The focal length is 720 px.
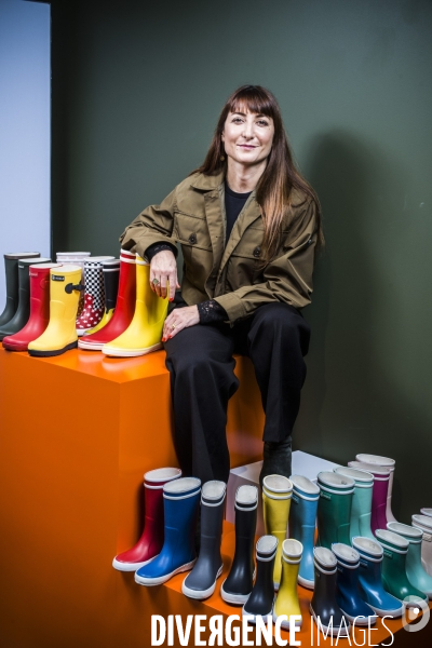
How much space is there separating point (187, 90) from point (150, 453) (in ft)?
5.51

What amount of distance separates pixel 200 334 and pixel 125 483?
0.51 meters

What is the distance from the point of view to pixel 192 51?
120 inches

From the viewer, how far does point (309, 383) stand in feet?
9.11

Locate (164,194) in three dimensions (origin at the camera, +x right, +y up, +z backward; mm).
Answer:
(-233, 586, -3268)

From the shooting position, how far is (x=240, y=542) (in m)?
1.90

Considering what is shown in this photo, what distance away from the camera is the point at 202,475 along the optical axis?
210 centimetres

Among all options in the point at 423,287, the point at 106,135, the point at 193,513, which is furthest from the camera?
the point at 106,135

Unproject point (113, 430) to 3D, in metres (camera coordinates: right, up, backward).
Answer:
(-0.30, -0.31, -2.09)

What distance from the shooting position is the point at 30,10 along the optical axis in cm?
362

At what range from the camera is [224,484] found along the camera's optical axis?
205 cm

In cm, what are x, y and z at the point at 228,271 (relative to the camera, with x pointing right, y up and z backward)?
(4, 18, -246)

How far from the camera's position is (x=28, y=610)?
7.88ft

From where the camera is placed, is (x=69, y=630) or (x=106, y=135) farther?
(x=106, y=135)

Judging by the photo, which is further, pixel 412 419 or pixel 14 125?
pixel 14 125

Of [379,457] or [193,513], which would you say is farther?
[379,457]

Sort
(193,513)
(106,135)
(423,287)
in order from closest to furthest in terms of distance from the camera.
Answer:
(193,513), (423,287), (106,135)

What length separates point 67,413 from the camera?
7.33 ft

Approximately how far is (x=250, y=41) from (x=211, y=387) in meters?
1.47

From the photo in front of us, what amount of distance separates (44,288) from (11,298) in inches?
9.5

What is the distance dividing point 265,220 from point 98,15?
1.78 metres

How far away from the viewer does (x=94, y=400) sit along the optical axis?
84.2 inches

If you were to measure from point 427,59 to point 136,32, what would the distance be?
5.03 ft
